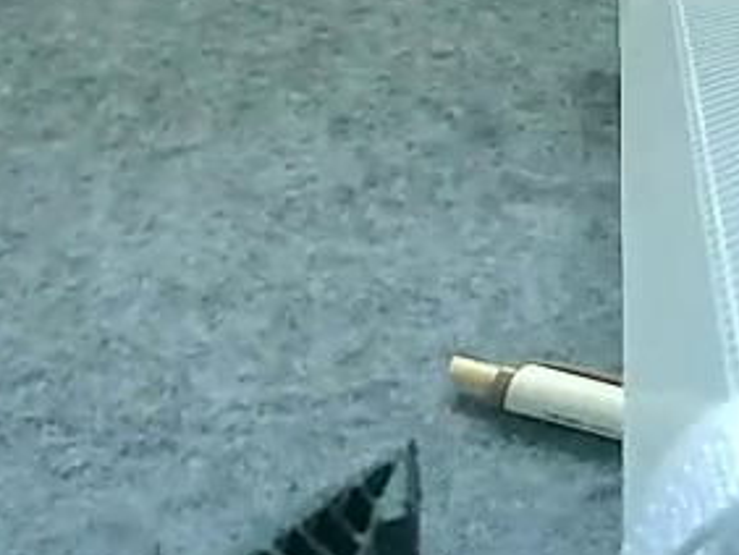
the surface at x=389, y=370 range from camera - 253mm
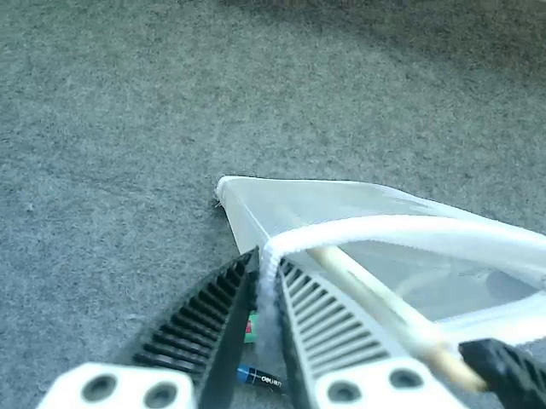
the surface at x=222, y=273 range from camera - 122mm
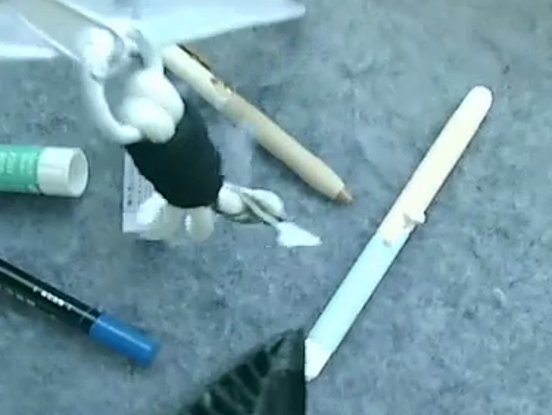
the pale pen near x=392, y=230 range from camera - 258mm
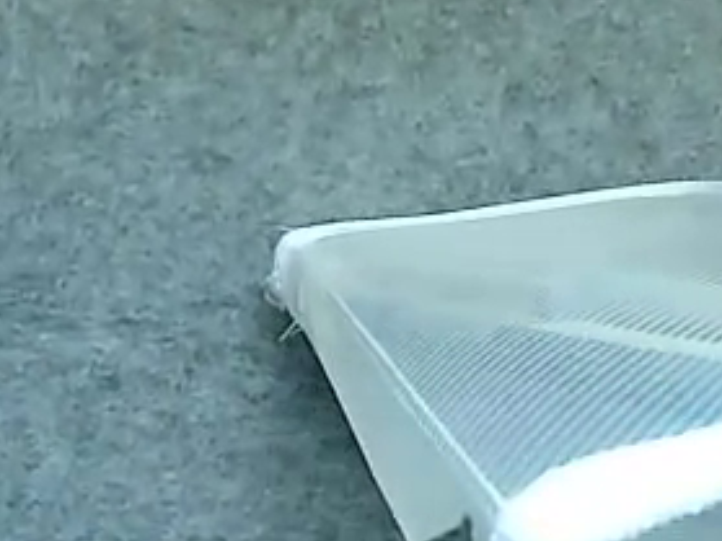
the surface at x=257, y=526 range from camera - 296mm
